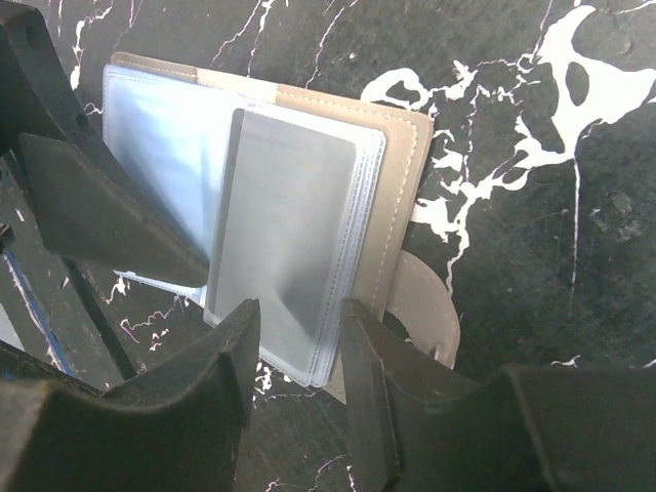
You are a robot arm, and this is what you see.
viewer distance to the spot at pixel 298,183 = 15.5 centimeters
the spot at pixel 592,151 z distance from camera = 11.0 centimeters
the spot at pixel 194,329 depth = 21.7 centimeters
far object the spot at pixel 118,191 vs the spot at pixel 461,355 = the spot at pixel 118,191
closer one (the spot at pixel 40,246, the spot at pixel 517,64) = the spot at pixel 517,64
measured distance the spot at pixel 40,246 to the spot at pixel 194,329 = 17.5 centimeters
point-to-point distance the spot at pixel 461,355–the spot at pixel 118,191 = 13.8 centimeters
